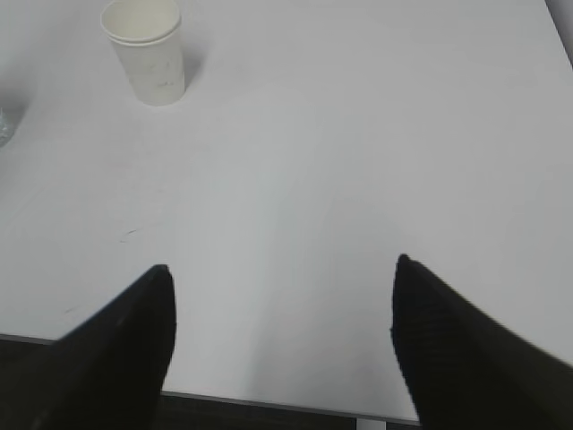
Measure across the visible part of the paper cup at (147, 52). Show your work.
True span ≈ 5.7 cm
Opposite edges: (117, 54), (181, 50)
Span in the image = √((181 − 117)² + (54 − 50)²) = 64 px
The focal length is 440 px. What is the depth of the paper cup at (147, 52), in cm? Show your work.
Depth = focal length × true span ÷ span in the image = 440 × 5.7 ÷ 64 = 39.2 cm
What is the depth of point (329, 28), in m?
0.54
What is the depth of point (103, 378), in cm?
7.6
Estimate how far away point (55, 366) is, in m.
0.07
